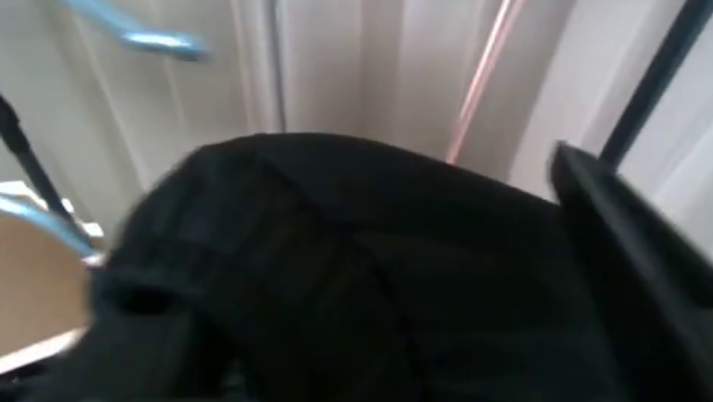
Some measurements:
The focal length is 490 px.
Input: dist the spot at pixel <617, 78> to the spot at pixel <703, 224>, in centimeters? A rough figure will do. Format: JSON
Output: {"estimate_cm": 34}
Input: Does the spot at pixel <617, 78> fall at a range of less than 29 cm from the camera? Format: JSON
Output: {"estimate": false}
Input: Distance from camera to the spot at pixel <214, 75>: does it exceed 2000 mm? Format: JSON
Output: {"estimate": false}
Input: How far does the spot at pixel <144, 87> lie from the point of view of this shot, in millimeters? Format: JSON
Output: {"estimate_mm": 944}
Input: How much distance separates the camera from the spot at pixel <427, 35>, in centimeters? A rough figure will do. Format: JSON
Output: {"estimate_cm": 70}
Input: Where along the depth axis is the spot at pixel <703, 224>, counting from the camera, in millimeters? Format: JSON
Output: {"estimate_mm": 811}
